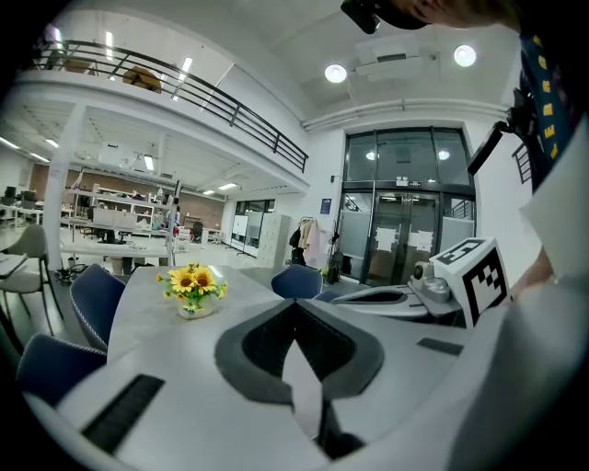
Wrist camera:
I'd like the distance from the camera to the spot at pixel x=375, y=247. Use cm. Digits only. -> 327.5
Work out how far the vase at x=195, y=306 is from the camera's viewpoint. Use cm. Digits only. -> 33.8
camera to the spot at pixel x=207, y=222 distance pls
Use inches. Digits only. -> 251.5
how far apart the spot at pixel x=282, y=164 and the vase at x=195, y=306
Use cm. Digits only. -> 359.0
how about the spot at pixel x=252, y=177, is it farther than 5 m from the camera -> No.
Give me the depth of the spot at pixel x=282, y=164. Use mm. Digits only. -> 3327
